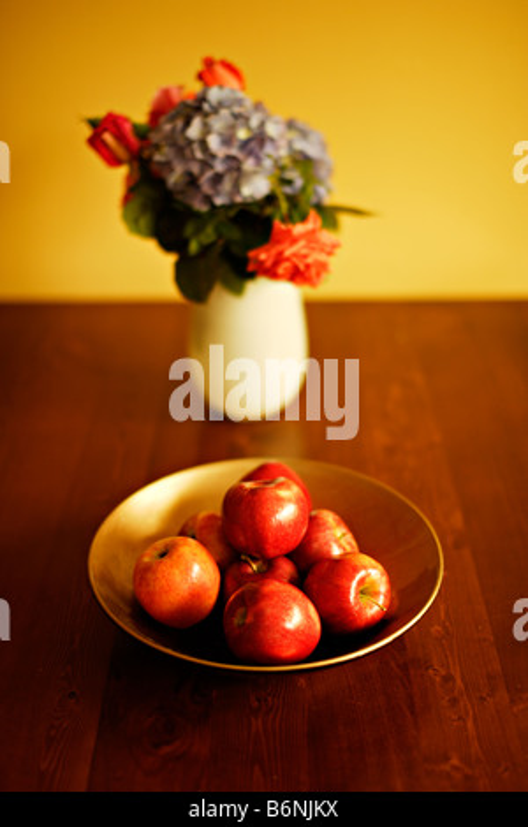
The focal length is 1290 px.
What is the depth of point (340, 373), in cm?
147.0
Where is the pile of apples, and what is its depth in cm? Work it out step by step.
Location: (264, 570)
Endpoints: (136, 562), (389, 581)
Size in the image = √((389 - 136)² + (581 - 562)²) = 254 px
Physical size ≈ 20.4 cm
Depth = focal length · physical size / size in the image = 1290 · 20.4 / 254 = 103.6 cm
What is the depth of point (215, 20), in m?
1.539
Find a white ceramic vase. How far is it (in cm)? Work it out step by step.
Location: (250, 349)
Endpoints: (236, 419), (263, 278)
Size in the image = √((263 - 236)² + (419 - 278)²) = 144 px
Physical size ≈ 14.9 cm
Depth = focal length · physical size / size in the image = 1290 · 14.9 / 144 = 133.5 cm
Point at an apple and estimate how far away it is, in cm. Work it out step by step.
Location: (271, 623)
Endpoints: (224, 614), (319, 632)
Size in the image = √((319 - 224)² + (632 - 614)²) = 97 px
Physical size ≈ 7.4 cm
Depth = focal length · physical size / size in the image = 1290 · 7.4 / 97 = 98.4 cm
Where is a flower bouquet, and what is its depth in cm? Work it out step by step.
Location: (226, 185)
Endpoints: (106, 115), (328, 263)
Size in the image = √((328 - 106)² + (263 - 115)²) = 267 px
Physical size ≈ 26.0 cm
Depth = focal length · physical size / size in the image = 1290 · 26.0 / 267 = 125.6 cm
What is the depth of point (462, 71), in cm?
154.3
